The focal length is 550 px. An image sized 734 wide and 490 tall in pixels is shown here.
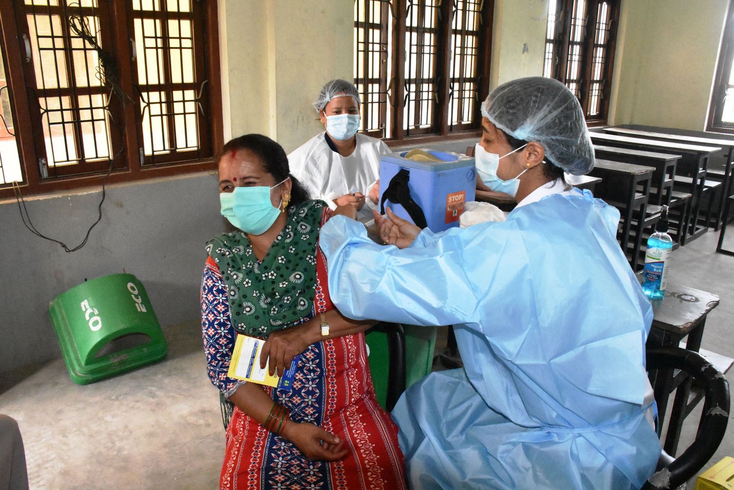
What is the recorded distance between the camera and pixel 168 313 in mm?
3486

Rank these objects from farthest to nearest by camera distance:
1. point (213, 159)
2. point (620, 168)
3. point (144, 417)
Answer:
1. point (620, 168)
2. point (213, 159)
3. point (144, 417)

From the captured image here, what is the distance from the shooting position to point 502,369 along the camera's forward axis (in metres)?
1.40

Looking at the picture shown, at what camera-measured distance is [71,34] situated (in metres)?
2.92

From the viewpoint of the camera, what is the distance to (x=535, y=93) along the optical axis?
4.61ft

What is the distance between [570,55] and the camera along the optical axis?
669 cm

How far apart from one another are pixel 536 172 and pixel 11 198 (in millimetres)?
2658

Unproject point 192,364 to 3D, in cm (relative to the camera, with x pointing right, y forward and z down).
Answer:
(-98, 307, 67)

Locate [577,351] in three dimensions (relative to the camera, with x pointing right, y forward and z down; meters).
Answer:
(0.47, 1.23, 0.24)

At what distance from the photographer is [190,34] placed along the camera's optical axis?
132 inches

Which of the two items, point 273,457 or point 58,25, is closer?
point 273,457

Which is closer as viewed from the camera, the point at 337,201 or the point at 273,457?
the point at 273,457

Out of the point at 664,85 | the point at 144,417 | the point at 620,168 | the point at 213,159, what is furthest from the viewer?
the point at 664,85

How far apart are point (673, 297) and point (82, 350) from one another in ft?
8.91

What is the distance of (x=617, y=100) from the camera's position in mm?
7441

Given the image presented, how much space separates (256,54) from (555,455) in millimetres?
3062

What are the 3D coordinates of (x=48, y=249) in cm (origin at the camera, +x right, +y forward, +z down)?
(-171, 294, 2)

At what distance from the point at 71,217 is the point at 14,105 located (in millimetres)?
625

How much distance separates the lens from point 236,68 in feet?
11.3

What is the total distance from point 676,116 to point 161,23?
264 inches

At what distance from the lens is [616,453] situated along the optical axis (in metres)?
1.26

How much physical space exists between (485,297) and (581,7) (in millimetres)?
6604
